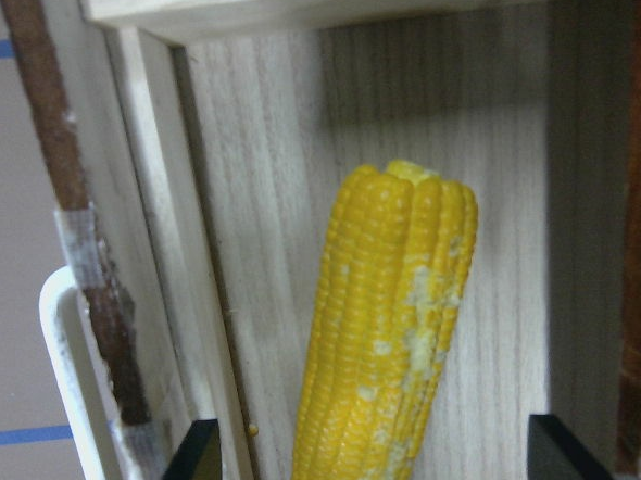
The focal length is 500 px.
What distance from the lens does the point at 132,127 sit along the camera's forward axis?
14.9 cm

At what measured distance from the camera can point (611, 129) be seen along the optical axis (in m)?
0.189

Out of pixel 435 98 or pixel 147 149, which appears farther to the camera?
pixel 435 98

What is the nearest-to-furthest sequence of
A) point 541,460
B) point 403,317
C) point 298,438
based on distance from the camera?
point 541,460
point 403,317
point 298,438

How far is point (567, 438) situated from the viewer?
0.411 ft

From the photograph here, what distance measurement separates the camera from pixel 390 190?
154 mm

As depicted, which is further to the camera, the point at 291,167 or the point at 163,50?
the point at 291,167

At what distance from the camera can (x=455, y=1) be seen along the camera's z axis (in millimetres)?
164

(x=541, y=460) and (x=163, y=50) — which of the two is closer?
(x=541, y=460)

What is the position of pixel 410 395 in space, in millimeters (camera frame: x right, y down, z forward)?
(29, 51, 163)

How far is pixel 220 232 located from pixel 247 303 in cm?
3.1

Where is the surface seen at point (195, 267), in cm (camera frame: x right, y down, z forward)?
(-4.2, 0.9, 17.1)

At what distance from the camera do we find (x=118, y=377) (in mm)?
133

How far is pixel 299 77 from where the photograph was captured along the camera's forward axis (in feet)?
0.606

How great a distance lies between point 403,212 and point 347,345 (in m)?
0.046

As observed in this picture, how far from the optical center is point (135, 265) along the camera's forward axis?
14.0cm

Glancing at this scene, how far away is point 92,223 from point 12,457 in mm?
298

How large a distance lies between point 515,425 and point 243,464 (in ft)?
0.388

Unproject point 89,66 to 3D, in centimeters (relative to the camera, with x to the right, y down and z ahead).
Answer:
(-5.9, -4.4, 13.0)

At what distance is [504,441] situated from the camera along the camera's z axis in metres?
0.221

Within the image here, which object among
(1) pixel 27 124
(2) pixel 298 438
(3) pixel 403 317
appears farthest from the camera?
(1) pixel 27 124

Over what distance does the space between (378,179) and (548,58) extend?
0.281 feet

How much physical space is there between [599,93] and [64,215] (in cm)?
18.4
